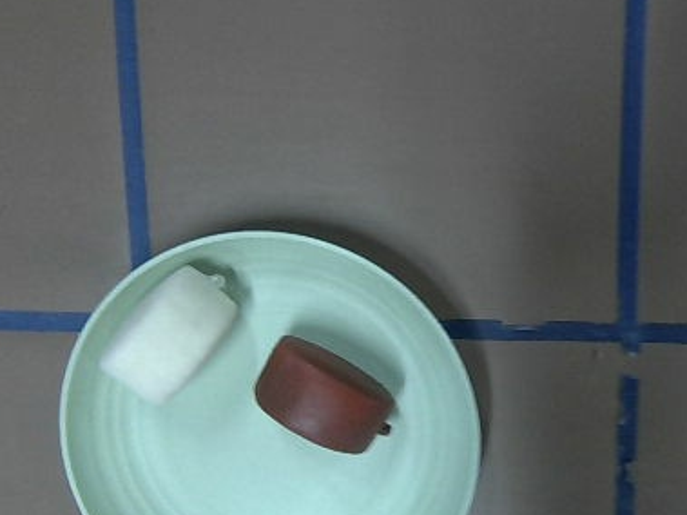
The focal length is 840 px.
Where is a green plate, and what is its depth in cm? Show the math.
Pixel: (220, 510)
Edge pixels: (60, 407), (479, 457)
Size in pixels = √((479 − 60)² + (457 − 407)²) = 422 px
Physical size ≈ 20.3 cm
Depth = focal length × physical size / size in pixels = 840 × 20.3 / 422 = 40.4 cm
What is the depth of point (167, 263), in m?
0.40
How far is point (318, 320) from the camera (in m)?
0.42
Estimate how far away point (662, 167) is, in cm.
41.0
